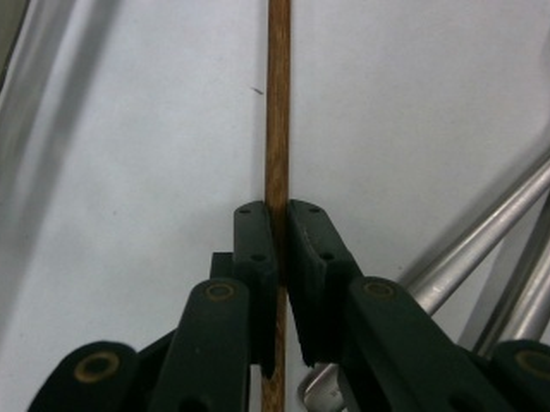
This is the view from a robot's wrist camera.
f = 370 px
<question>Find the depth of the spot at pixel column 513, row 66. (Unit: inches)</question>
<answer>4.5in</answer>
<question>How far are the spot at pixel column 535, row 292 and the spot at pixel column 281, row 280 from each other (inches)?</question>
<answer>3.1in</answer>
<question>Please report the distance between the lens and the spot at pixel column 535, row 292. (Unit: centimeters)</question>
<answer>11.6cm</answer>
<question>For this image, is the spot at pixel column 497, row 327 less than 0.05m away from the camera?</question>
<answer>No</answer>
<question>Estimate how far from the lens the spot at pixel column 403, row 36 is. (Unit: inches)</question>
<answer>4.4in</answer>
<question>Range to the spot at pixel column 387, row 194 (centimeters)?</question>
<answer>11.4cm</answer>
